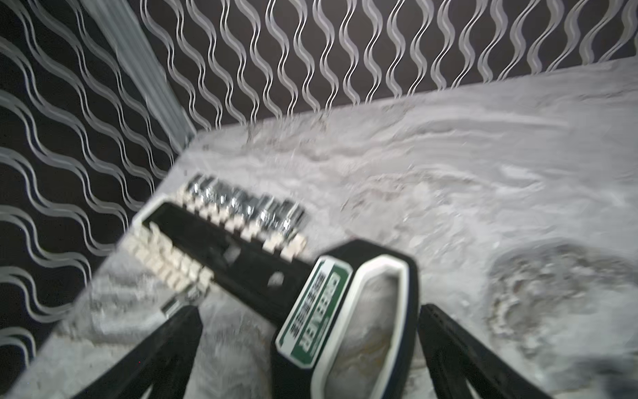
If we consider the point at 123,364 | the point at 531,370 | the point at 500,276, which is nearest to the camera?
the point at 123,364

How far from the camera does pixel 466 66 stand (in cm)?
42.4

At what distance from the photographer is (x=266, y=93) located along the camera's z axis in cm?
45.2

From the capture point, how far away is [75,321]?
0.209 meters

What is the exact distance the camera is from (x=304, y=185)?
290 millimetres

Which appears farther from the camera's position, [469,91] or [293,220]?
[469,91]

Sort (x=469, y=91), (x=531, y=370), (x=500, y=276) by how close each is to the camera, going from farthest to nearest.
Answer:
(x=469, y=91)
(x=500, y=276)
(x=531, y=370)

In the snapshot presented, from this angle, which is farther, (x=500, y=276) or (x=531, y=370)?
(x=500, y=276)

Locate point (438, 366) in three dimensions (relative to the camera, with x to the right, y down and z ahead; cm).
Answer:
(4.3, 5.7, 8.8)

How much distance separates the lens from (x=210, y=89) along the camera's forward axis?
1.453 feet

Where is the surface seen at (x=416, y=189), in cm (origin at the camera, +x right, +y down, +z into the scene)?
(10.6, -1.1, 25.7)

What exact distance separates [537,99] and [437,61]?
16.3 centimetres

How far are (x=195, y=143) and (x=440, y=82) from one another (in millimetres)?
479

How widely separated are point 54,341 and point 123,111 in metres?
0.316

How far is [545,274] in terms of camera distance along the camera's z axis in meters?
0.180

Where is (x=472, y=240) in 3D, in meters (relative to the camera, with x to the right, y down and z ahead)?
(0.133, 0.033, 0.207)

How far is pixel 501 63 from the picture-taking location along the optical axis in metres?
0.420

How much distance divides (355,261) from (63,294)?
34.4 cm

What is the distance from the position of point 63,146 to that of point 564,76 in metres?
0.726

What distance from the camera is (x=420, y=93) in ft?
1.482

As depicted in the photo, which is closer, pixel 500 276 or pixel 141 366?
pixel 141 366

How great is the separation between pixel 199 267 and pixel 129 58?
39.2 centimetres

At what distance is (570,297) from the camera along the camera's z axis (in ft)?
0.550
